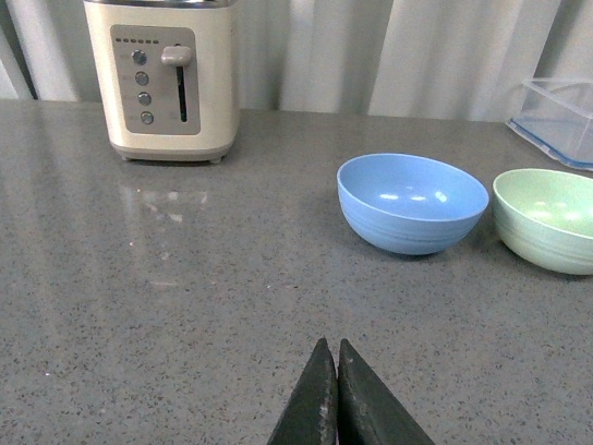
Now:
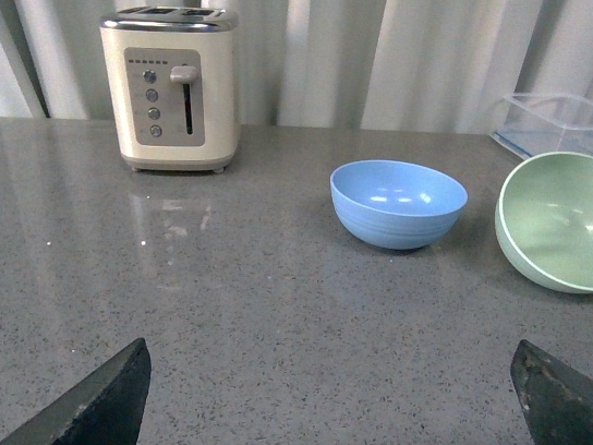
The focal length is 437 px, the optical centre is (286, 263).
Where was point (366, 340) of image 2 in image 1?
[376, 364]
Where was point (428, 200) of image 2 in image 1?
[444, 199]
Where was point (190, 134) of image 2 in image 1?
[184, 122]
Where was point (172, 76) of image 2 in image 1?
[164, 58]
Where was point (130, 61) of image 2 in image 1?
[117, 40]
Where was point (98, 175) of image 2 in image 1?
[86, 164]
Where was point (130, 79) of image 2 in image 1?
[118, 60]
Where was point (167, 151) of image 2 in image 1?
[159, 139]
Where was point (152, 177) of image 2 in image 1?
[143, 167]
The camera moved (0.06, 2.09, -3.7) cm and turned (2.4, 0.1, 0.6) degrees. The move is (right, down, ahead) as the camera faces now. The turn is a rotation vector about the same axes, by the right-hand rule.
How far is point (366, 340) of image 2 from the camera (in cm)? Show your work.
Match in image 1: (376, 364)
Lens distortion: small
Without the rotation = (376, 364) rotated by (-2.4, -0.1, -0.6) degrees = (377, 382)
Parallax in y = 382 - 340 = 42 px
Pixels from centre = 382 - 263 = 119 px
Depth = (focal length × move down - pixels from centre × move ahead) / parallax = (437 × 2.09 - 119 × (-3.7)) / 42 = (913.33 - (-440.3)) / 42 = 1353.63 / 42 = 32.2 cm
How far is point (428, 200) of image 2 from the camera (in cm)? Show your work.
Match in image 1: (444, 199)
Lens distortion: small
Without the rotation = (444, 199) rotated by (-2.4, -0.1, -0.6) degrees = (442, 216)
Parallax in y = 216 - 200 = 16 px
Pixels from centre = 216 - 263 = -47 px
Depth = (focal length × move down - pixels from centre × move ahead) / parallax = (437 × 2.09 - (-47) × (-3.7)) / 16 = (913.33 - 173.9) / 16 = 739.43 / 16 = 46.2 cm
